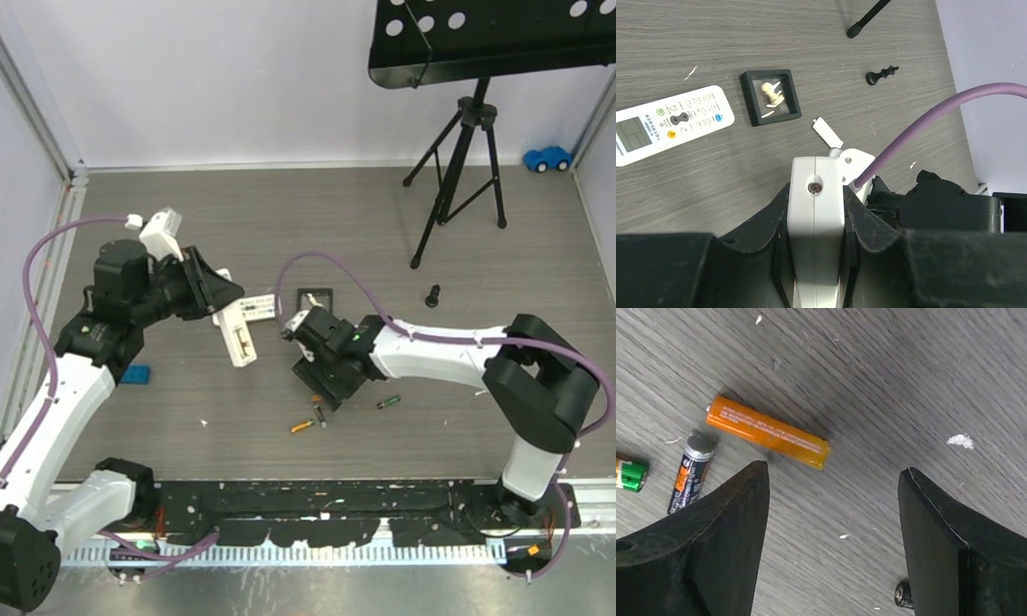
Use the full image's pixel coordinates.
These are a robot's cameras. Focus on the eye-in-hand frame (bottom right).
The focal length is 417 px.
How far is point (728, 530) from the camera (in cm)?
9.4
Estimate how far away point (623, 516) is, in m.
0.166
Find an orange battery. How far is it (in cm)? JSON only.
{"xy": [768, 432], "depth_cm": 14.0}
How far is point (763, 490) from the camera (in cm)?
13.6
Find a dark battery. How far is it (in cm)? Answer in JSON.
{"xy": [691, 471], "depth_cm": 14.6}
